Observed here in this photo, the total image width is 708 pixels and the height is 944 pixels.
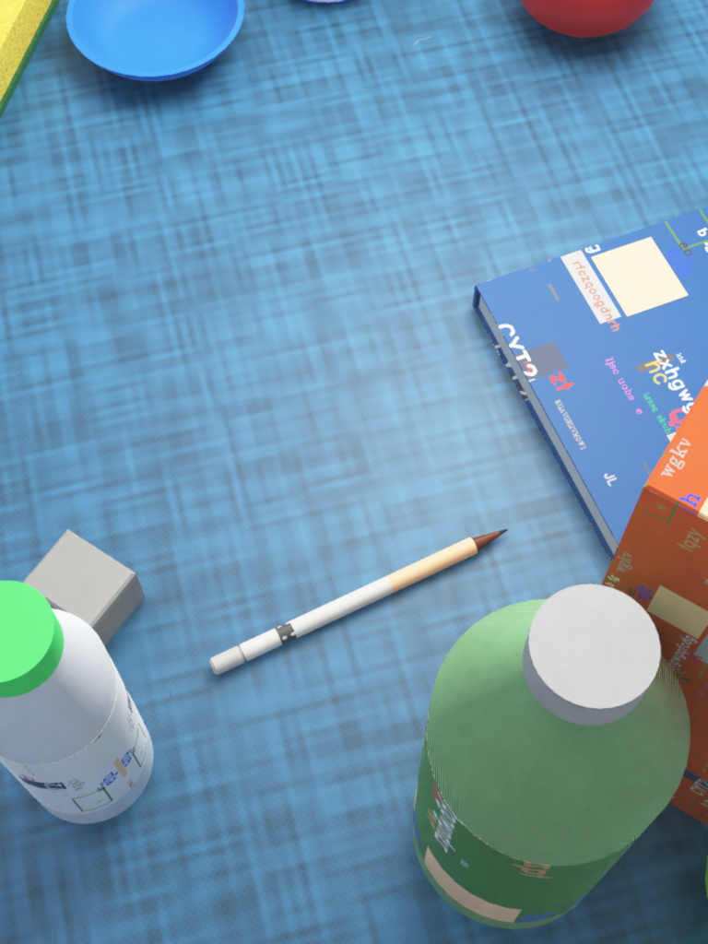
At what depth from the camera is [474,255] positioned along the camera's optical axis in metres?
0.58

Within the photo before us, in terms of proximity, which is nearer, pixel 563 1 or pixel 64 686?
pixel 64 686

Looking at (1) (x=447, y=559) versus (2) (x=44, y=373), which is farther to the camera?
(2) (x=44, y=373)

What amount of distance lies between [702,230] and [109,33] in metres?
0.31

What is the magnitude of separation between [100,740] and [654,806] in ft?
0.56

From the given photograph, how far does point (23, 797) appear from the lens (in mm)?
462

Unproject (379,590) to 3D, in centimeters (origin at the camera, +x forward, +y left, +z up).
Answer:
(49.3, -1.0, -4.6)

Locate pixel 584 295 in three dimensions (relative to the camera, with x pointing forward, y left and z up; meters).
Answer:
(0.546, -0.100, 0.076)

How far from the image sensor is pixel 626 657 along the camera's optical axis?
0.945 feet

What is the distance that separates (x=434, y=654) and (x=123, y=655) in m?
0.12

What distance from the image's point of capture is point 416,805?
1.390ft

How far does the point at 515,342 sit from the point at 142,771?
9.11 inches

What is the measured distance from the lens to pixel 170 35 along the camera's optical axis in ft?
2.09

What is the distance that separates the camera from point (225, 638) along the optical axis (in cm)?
49.1

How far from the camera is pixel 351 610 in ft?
1.61

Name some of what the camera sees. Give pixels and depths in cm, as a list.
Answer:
- bottle [546, 754]: 30.8 cm
- bowl [153, 34]: 63.7 cm

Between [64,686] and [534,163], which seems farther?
[534,163]

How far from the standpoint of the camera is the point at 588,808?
0.32m
